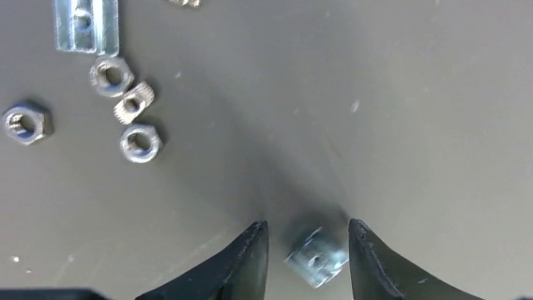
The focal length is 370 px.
### Is the hex nut at 138,152 less or more of a hazard to an arm working on the left side of the view than to one on the right?
More.

### A curtain is raised over the photo from its bottom edge. Which of the hex nut at 138,152 or the small square nut at 138,98 gets covered first?
The hex nut.

### If the wrist camera were remounted upside down, on which side of the gripper would the small square nut at 138,98 show up in its photos, right or left?
Right.

